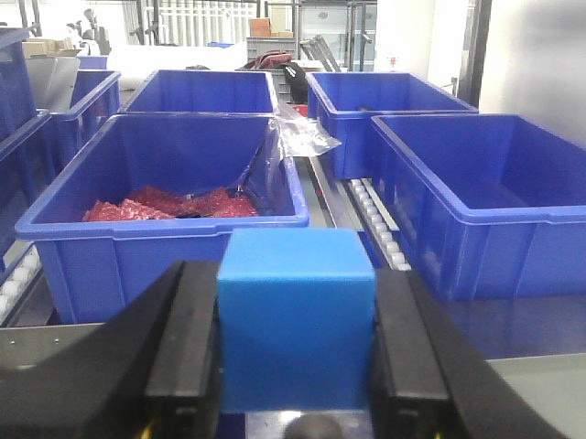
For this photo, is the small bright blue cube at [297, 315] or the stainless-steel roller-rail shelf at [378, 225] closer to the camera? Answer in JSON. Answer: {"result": "small bright blue cube"}
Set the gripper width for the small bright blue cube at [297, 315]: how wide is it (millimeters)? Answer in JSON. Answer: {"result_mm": 32}
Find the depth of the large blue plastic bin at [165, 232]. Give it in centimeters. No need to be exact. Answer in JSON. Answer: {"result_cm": 54}
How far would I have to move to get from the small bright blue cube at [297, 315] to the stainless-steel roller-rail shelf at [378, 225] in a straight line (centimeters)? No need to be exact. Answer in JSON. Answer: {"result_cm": 81}
